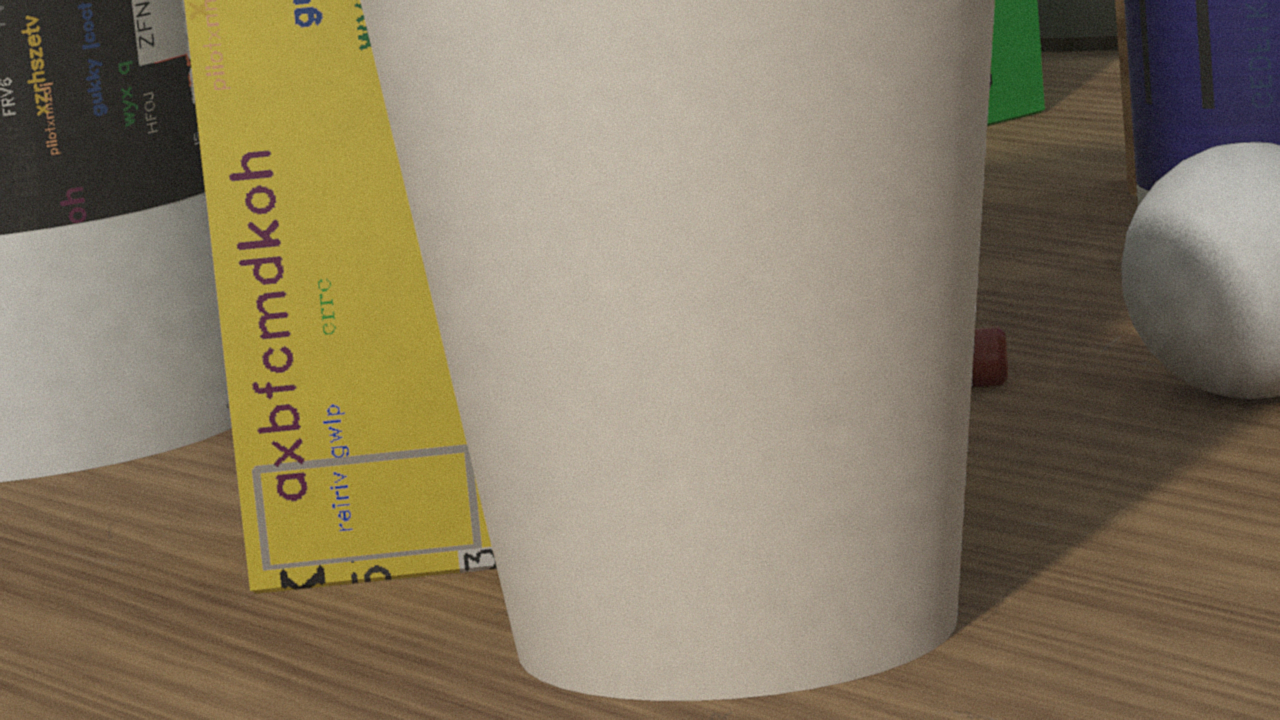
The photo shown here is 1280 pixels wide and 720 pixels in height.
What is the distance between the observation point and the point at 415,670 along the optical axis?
1.891 feet

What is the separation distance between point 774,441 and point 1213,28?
25.0cm

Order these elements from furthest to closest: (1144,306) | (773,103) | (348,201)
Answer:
(1144,306)
(348,201)
(773,103)

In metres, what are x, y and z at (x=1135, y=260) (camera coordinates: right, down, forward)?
(0.076, -0.015, 0.676)

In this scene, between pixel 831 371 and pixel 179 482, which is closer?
pixel 831 371

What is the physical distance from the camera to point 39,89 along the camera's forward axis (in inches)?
27.44

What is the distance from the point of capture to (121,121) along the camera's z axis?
0.706 metres

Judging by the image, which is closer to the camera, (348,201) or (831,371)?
(831,371)

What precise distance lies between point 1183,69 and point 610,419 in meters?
0.257

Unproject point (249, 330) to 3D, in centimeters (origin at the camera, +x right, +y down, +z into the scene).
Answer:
(-5.5, -0.4, 61.4)

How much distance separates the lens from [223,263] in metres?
0.612

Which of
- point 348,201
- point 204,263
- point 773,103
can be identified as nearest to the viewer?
point 773,103

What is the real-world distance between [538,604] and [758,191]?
0.066 metres

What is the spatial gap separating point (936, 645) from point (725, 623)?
0.033 meters

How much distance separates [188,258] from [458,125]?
189 millimetres

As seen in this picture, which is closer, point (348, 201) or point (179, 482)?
point (348, 201)

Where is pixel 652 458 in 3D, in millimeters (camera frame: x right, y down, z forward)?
(2, 12, 541)

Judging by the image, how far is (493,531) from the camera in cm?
56.6

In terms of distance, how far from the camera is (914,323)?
21.48 inches

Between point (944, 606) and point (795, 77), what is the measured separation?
0.260 feet

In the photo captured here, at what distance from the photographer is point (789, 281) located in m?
0.534

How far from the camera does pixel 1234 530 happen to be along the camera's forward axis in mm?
609

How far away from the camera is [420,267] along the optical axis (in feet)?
2.014
